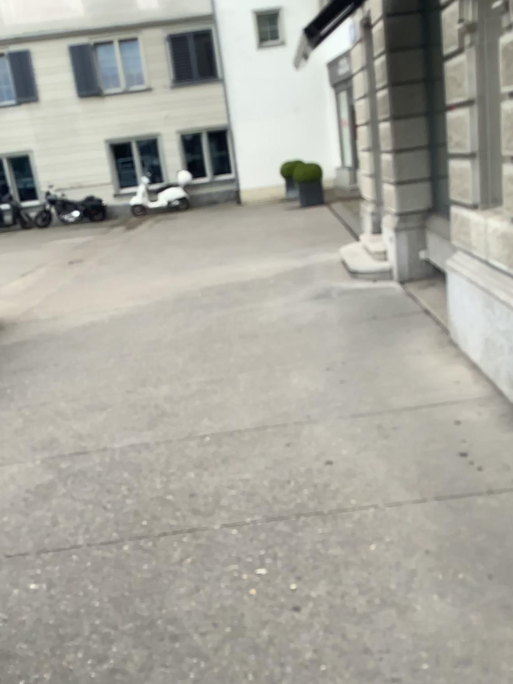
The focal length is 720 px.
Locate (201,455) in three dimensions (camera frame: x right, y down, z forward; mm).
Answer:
(-320, 663, 4189)

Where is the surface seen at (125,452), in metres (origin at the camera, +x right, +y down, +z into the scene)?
(-0.80, 0.68, 4.42)

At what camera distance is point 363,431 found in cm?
419

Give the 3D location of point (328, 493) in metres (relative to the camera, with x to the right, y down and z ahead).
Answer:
(0.36, 0.74, 3.51)

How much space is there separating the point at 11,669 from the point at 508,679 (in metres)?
1.70

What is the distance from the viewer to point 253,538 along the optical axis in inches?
126

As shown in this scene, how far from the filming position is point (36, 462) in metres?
4.47

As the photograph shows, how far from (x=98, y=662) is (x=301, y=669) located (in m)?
0.74

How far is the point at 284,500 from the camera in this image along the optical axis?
3505 mm

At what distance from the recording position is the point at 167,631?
8.71ft

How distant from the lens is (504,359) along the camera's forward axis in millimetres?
4234

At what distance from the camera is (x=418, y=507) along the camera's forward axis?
3250mm

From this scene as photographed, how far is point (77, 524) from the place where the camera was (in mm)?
3577

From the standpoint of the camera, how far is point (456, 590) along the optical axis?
2.62 m
